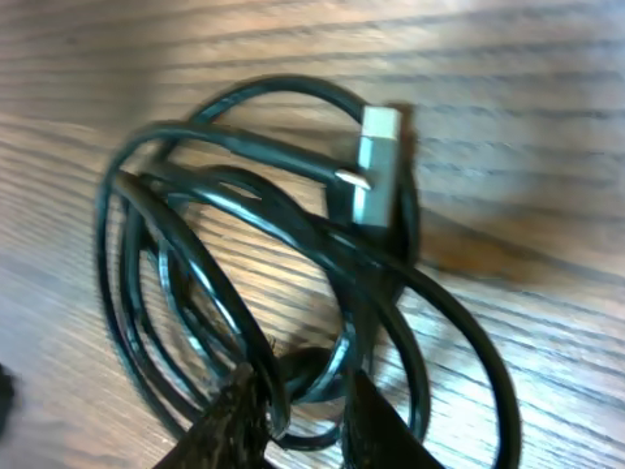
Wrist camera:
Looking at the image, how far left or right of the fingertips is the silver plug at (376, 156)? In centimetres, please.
1.6 right

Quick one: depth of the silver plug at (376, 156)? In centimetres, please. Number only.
10.4

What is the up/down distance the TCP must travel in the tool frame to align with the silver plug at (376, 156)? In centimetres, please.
4.5 up

